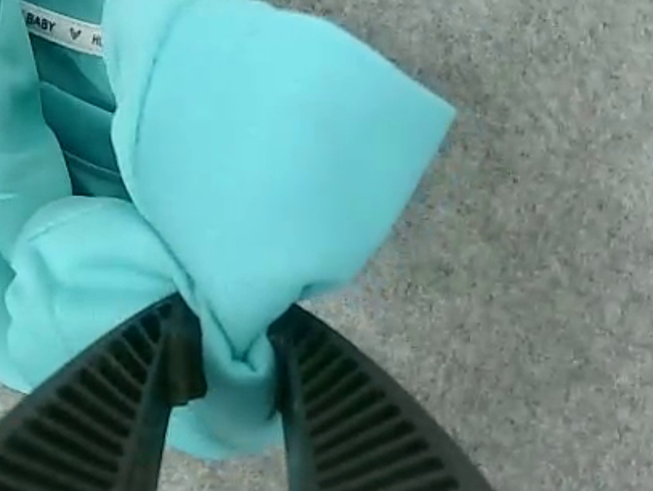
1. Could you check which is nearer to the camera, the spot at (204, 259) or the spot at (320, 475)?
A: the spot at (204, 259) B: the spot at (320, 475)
B
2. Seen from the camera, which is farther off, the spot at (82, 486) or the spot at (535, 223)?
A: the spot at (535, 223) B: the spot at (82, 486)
A
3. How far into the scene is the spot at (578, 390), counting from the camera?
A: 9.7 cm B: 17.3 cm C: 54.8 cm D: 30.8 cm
D
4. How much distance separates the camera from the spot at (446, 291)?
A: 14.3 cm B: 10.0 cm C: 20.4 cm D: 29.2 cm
D
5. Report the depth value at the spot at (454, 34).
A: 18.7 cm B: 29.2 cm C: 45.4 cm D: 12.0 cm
B
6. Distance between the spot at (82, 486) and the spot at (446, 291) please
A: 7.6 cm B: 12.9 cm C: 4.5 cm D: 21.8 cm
D
